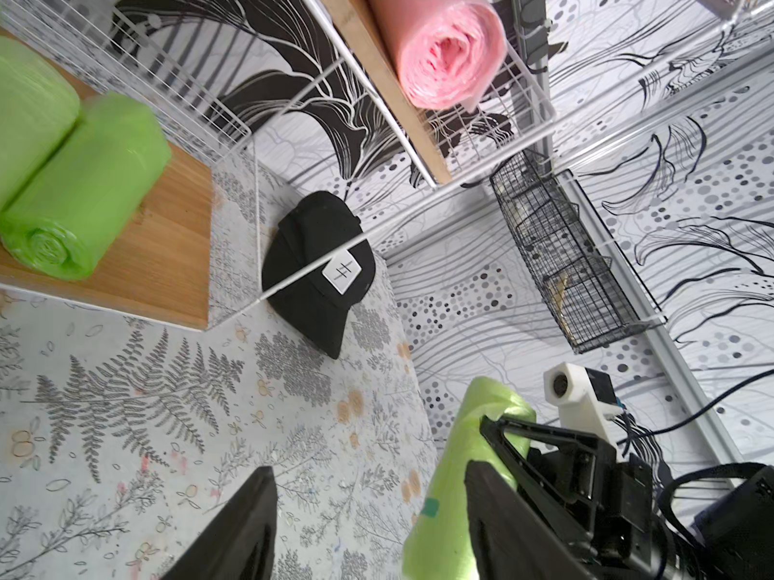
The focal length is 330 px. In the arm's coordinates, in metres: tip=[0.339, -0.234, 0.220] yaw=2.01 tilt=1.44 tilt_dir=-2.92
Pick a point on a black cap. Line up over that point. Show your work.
Black cap: at (312, 303)
Spot straight below the gripper: (23, 567)
Error right in the image: about 0.135 m
Error up in the image: about 0.287 m
Image right, in the arm's axes = (cos(yaw), sin(yaw)) = (cos(2.01), sin(2.01)) = (-0.425, 0.905)
Image up, in the arm's axes = (-sin(yaw), cos(yaw)) = (-0.905, -0.425)
Move = error right * image right + error up * image up = 0.135 * (-0.425, 0.905) + 0.287 * (-0.905, -0.425) = (-0.317, 0.000) m
Target = tip + move = (0.339, -0.234) + (-0.317, 0.000) = (0.022, -0.234) m
Length of the move = sqrt((-0.317)^2 + 0.000^2) = 0.317 m
Lined up before moving (within 0.02 m)? 0.317 >= 0.02, so no
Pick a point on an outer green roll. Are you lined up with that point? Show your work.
Outer green roll: at (64, 220)
Spot straight below the gripper: (23, 567)
Error right in the image: about -0.097 m, ignoring height (the point only appears right of the landing spot because of the viewpoint)
Error up in the image: about 0.130 m
Image right, in the arm's axes = (cos(yaw), sin(yaw)) = (cos(2.01), sin(2.01)) = (-0.425, 0.905)
Image up, in the arm's axes = (-sin(yaw), cos(yaw)) = (-0.905, -0.425)
Move = error right * image right + error up * image up = -0.097 * (-0.425, 0.905) + 0.130 * (-0.905, -0.425) = (-0.076, -0.143) m
Target = tip + move = (0.339, -0.234) + (-0.076, -0.143) = (0.263, -0.377) m
Length of the move = sqrt((-0.076)^2 + (-0.143)^2) = 0.162 m
Lined up (within 0.02 m)? 0.162 >= 0.02, so no
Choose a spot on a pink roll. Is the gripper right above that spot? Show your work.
Pink roll: at (445, 37)
Spot straight below the gripper: (23, 567)
Error right in the image: about -0.053 m, ignoring height (the point only appears right of the landing spot because of the viewpoint)
Error up in the image: about 0.145 m
Image right, in the arm's axes = (cos(yaw), sin(yaw)) = (cos(2.01), sin(2.01)) = (-0.425, 0.905)
Image up, in the arm's axes = (-sin(yaw), cos(yaw)) = (-0.905, -0.425)
Move = error right * image right + error up * image up = -0.053 * (-0.425, 0.905) + 0.145 * (-0.905, -0.425) = (-0.109, -0.110) m
Target = tip + move = (0.339, -0.234) + (-0.109, -0.110) = (0.230, -0.344) m
Length of the move = sqrt((-0.109)^2 + (-0.110)^2) = 0.155 m
Lined up (within 0.02 m)? 0.155 >= 0.02, so no
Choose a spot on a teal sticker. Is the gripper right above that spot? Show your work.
Teal sticker: at (432, 504)
Spot straight below the gripper: (23, 567)
Error right in the image: about 0.141 m
Error up in the image: about 0.037 m
Image right, in the arm's axes = (cos(yaw), sin(yaw)) = (cos(2.01), sin(2.01)) = (-0.425, 0.905)
Image up, in the arm's axes = (-sin(yaw), cos(yaw)) = (-0.905, -0.425)
Move = error right * image right + error up * image up = 0.141 * (-0.425, 0.905) + 0.037 * (-0.905, -0.425) = (-0.093, 0.112) m
Target = tip + move = (0.339, -0.234) + (-0.093, 0.112) = (0.246, -0.122) m
Length of the move = sqrt((-0.093)^2 + 0.112^2) = 0.146 m
Lined up (within 0.02 m)? 0.146 >= 0.02, so no
